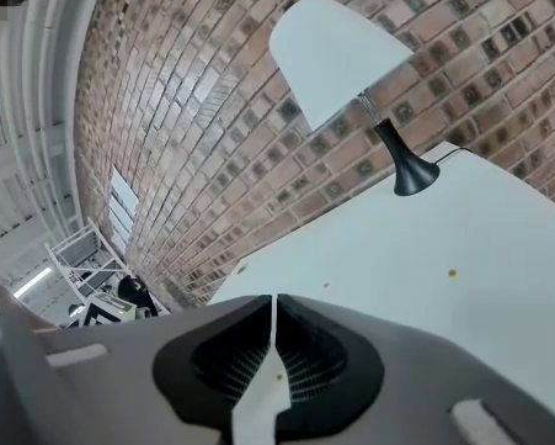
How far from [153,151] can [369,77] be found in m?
0.849

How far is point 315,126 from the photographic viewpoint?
0.915 ft

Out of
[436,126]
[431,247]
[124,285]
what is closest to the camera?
[431,247]

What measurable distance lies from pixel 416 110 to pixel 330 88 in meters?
0.272

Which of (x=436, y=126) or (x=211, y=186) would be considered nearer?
(x=436, y=126)

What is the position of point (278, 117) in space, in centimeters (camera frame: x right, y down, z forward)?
(0.4, -27.7, 44.7)

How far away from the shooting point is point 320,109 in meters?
0.246

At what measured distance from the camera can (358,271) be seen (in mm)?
260

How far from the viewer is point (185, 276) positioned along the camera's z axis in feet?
3.898

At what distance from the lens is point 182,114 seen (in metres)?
0.539

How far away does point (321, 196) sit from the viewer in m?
0.525

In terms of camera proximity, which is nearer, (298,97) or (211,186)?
(298,97)

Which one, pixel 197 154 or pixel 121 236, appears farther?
pixel 121 236

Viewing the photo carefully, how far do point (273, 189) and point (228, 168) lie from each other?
0.173m

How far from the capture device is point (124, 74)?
52.5 cm

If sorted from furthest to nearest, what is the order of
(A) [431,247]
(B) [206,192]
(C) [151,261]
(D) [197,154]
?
(C) [151,261]
(B) [206,192]
(D) [197,154]
(A) [431,247]

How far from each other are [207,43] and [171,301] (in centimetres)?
205.5

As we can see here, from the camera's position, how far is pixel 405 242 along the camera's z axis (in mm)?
231

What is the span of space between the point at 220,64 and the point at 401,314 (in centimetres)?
66.3

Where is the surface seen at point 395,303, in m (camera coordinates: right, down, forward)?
(0.127, 0.090, 0.177)

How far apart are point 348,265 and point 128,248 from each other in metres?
1.916

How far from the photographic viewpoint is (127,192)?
3.156 feet

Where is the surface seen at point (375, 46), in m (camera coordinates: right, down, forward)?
(0.128, -0.220, 0.160)
